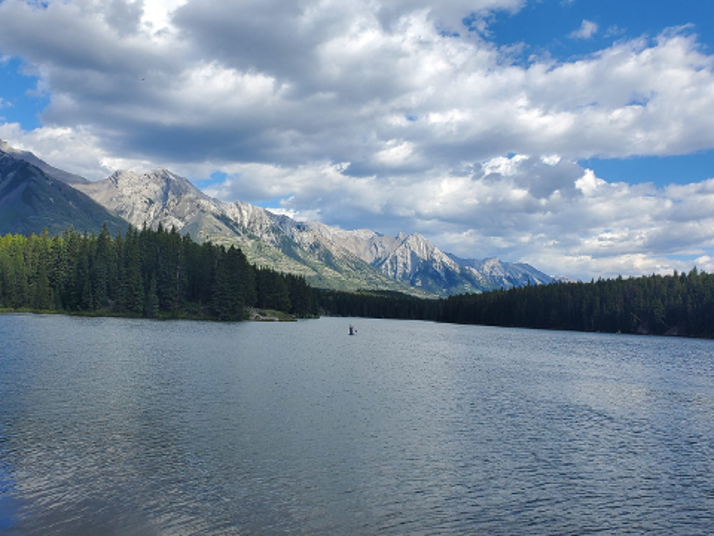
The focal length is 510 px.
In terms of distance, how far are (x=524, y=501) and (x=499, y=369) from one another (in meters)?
53.9

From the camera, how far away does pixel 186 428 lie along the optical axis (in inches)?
1313

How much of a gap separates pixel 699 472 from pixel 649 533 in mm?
12364

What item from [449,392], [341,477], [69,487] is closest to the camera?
[69,487]

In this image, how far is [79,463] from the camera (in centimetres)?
2503

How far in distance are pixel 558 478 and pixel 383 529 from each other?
13.4 meters

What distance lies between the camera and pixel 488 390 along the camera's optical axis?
190 ft

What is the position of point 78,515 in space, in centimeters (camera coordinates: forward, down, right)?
(1914, 964, -1086)

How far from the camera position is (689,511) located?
26.4 metres

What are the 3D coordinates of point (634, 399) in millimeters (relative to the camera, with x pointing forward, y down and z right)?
(58050, 14297, 29907)

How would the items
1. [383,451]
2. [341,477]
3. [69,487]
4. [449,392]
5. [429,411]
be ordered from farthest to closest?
1. [449,392]
2. [429,411]
3. [383,451]
4. [341,477]
5. [69,487]

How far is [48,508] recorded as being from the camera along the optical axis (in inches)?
769

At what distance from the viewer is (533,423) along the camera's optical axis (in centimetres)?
4292

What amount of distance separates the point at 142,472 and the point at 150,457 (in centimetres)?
242

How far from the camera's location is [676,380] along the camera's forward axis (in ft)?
251

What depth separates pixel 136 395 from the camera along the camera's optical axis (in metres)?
42.4

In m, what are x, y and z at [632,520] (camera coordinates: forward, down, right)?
(24.71, 11.66, 12.66)

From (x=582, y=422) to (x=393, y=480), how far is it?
966 inches

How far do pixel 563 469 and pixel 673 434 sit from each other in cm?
1719

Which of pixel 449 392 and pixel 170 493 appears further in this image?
pixel 449 392

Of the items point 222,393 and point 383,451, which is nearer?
point 383,451

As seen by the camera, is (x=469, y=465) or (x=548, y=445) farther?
(x=548, y=445)

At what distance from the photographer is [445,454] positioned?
32.4 meters
